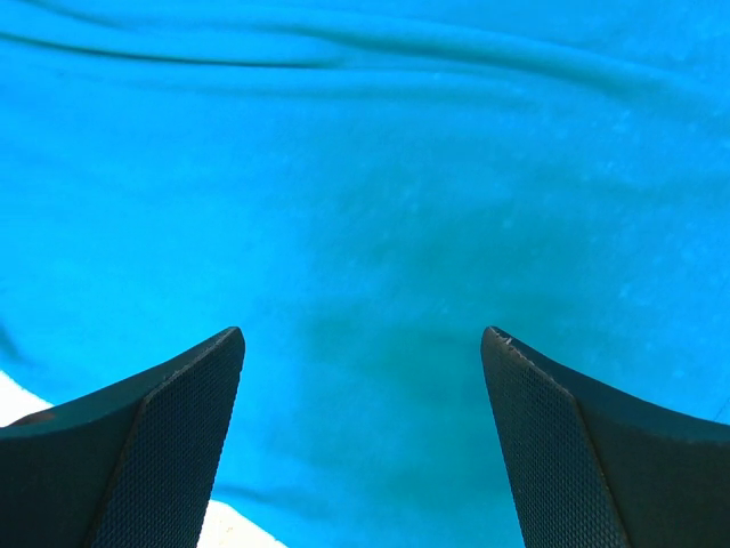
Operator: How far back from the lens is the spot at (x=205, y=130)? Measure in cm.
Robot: 20.2
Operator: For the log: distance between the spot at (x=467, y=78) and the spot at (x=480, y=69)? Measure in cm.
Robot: 0.6
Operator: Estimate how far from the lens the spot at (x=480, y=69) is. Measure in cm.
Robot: 16.6
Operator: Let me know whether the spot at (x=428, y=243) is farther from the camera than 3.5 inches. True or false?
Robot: True.
